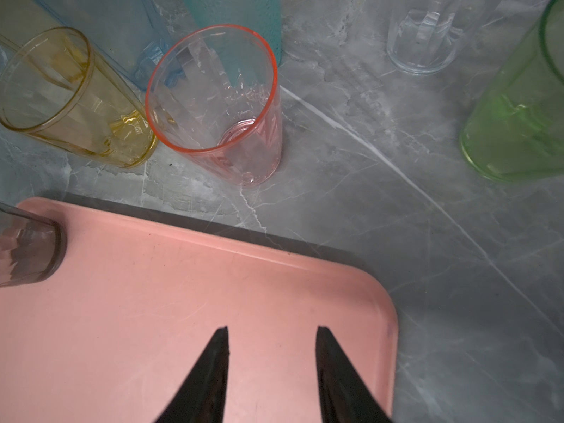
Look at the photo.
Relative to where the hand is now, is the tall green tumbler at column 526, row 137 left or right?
Right.
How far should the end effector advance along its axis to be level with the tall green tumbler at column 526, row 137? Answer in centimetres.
About 7.1 cm.
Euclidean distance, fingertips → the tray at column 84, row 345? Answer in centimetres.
About 21.0 cm.
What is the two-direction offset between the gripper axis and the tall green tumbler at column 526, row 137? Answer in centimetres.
14.5 cm to the right; 5.9 cm up.
